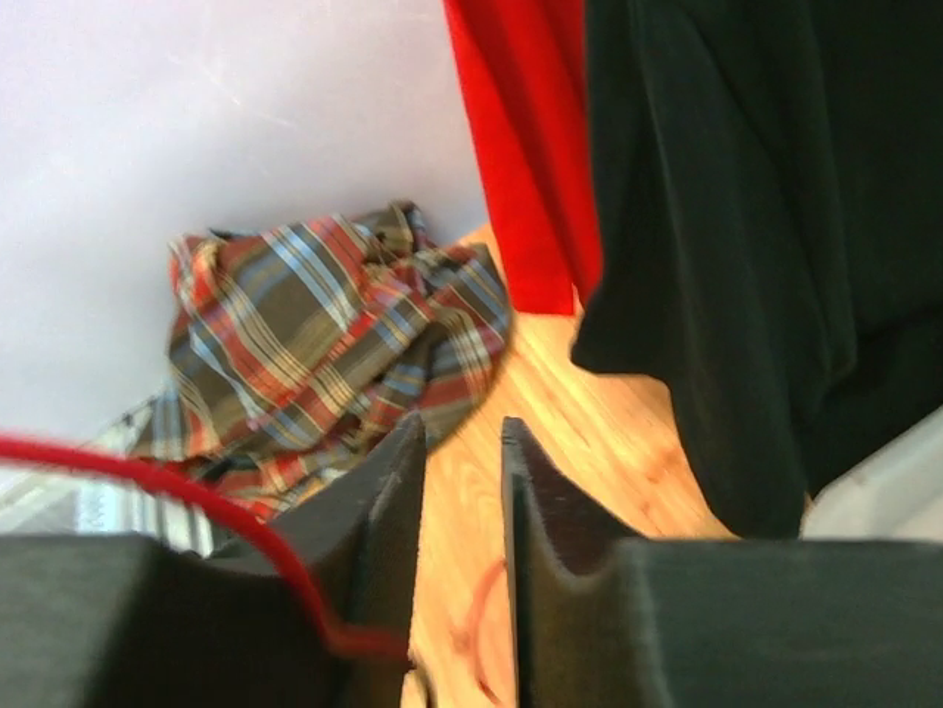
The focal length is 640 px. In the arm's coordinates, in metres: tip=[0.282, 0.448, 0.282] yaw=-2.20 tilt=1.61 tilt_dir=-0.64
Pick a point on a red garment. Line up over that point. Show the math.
Red garment: pixel (516, 36)
Spot straight below the gripper: (641, 705)
Error right in the image ~ 0.022 m (measured parallel to the ground, though from here the point appears left of the landing spot)
Error up in the image ~ 0.181 m
Image right, in the arm's axes = (cos(yaw), sin(yaw)) = (cos(-2.20), sin(-2.20)) = (-0.589, -0.808)
Image up, in the arm's axes = (-sin(yaw), cos(yaw)) = (0.808, -0.589)
Move = error right * image right + error up * image up = 0.022 * (-0.589, -0.808) + 0.181 * (0.808, -0.589) = (0.133, -0.124) m
New position = tip + move = (0.282, 0.448) + (0.133, -0.124) = (0.415, 0.324) m
Distance to move = sqrt(0.133**2 + (-0.124)**2) = 0.182 m
Lined up before moving (within 0.02 m)? 0.182 >= 0.02, so no
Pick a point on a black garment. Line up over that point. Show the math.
Black garment: pixel (858, 148)
Spot straight below the gripper: (641, 705)
Error right in the image ~ 0.126 m
Error up in the image ~ 0.105 m
Image right, in the arm's axes = (cos(yaw), sin(yaw)) = (cos(-2.20), sin(-2.20)) = (-0.589, -0.808)
Image up, in the arm's axes = (-sin(yaw), cos(yaw)) = (0.808, -0.589)
Move = error right * image right + error up * image up = 0.126 * (-0.589, -0.808) + 0.105 * (0.808, -0.589) = (0.011, -0.164) m
New position = tip + move = (0.282, 0.448) + (0.011, -0.164) = (0.293, 0.284) m
Distance to move = sqrt(0.011**2 + (-0.164)**2) = 0.164 m
Lined up before moving (within 0.02 m)? 0.164 >= 0.02, so no
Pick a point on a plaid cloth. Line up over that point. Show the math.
Plaid cloth: pixel (342, 328)
Spot straight below the gripper: (641, 705)
Error right in the image ~ -0.163 m
Error up in the image ~ 0.236 m
Image right, in the arm's axes = (cos(yaw), sin(yaw)) = (cos(-2.20), sin(-2.20)) = (-0.589, -0.808)
Image up, in the arm's axes = (-sin(yaw), cos(yaw)) = (0.808, -0.589)
Move = error right * image right + error up * image up = -0.163 * (-0.589, -0.808) + 0.236 * (0.808, -0.589) = (0.287, -0.007) m
New position = tip + move = (0.282, 0.448) + (0.287, -0.007) = (0.569, 0.441) m
Distance to move = sqrt(0.287**2 + (-0.007)**2) = 0.287 m
Lined up before moving (within 0.02 m)? 0.287 >= 0.02, so no
